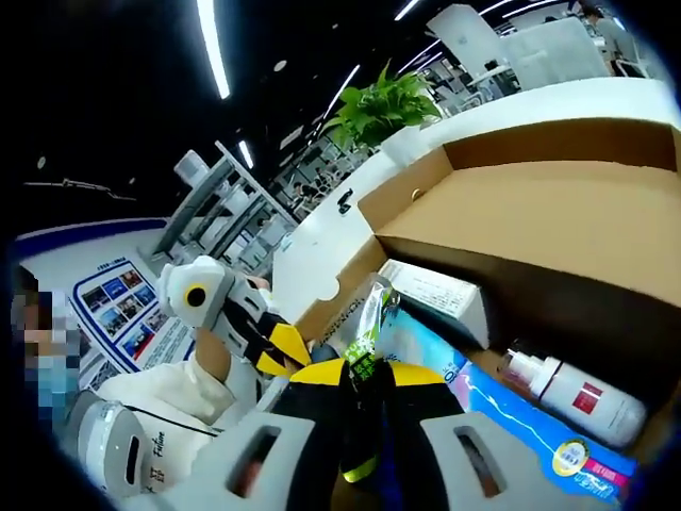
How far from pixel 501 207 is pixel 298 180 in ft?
18.057

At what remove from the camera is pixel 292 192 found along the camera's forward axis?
5.021 m

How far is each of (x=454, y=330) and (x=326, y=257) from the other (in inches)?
19.69

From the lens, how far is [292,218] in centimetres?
219.2

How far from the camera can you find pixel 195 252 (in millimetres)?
2031

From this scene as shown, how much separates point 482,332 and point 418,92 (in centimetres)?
66.1

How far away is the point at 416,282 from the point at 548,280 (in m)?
0.107

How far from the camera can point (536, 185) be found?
0.126m

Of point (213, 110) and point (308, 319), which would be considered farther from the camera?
point (213, 110)

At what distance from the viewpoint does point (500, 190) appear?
0.154 metres

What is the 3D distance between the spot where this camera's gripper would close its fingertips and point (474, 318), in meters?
0.067

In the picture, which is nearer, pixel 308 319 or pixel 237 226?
pixel 308 319

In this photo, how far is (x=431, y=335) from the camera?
145 mm

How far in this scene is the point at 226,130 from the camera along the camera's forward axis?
8.814 feet

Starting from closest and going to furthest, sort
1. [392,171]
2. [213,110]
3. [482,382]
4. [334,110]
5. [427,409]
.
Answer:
[427,409] → [482,382] → [392,171] → [213,110] → [334,110]

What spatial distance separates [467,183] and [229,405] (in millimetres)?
548

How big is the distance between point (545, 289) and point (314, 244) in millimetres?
800

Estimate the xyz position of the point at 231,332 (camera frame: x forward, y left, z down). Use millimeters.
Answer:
(205, 137, 79)

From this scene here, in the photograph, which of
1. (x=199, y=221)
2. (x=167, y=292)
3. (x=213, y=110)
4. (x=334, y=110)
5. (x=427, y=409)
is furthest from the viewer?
(x=334, y=110)

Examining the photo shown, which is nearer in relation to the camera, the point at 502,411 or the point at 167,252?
the point at 502,411

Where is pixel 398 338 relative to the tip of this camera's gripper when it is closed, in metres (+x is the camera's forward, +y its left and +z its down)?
(0.028, -0.018, 0.002)

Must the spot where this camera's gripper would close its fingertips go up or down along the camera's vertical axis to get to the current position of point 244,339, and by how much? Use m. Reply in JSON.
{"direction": "down", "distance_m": 0.027}

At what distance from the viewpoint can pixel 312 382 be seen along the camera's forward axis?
7.9 centimetres

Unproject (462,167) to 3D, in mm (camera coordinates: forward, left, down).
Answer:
(248, -133, -118)

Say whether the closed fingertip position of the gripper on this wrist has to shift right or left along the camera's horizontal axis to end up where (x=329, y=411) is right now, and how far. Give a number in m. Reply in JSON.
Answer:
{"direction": "left", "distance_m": 0.021}

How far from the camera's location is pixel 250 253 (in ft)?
7.269

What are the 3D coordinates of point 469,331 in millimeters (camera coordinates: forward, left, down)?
(132, -75, 48)
